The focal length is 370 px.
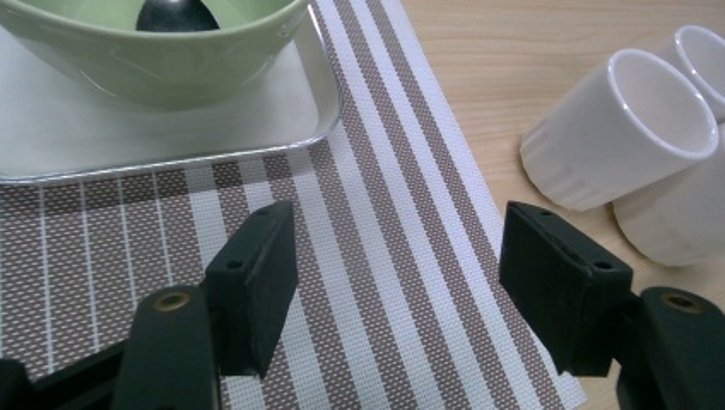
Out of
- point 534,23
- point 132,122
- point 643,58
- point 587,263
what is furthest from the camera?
point 534,23

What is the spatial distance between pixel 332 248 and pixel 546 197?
0.428ft

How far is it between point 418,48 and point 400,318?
0.554 ft

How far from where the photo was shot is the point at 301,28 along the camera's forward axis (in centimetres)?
20.3

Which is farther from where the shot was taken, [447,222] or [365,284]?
[447,222]

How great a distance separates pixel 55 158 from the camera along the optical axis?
0.474 feet

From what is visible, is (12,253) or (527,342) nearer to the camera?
(12,253)

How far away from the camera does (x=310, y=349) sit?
0.482ft

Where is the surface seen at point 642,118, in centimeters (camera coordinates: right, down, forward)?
(15.4, -4.8, 20.2)

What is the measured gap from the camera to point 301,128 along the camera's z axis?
0.601 feet

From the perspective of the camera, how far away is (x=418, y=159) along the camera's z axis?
201 mm

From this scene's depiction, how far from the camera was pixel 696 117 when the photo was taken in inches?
7.14

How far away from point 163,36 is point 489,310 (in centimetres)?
17.0

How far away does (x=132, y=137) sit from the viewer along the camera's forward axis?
15.7 cm

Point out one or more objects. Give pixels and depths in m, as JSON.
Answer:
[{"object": "bowl", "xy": [154, 58], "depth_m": 0.111}, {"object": "placemat", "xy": [383, 282], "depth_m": 0.167}]

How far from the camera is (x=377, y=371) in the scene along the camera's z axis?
5.95 inches

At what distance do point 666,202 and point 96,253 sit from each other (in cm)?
26.7

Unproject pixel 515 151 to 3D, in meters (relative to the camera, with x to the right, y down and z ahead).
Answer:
(0.093, -0.033, 0.227)
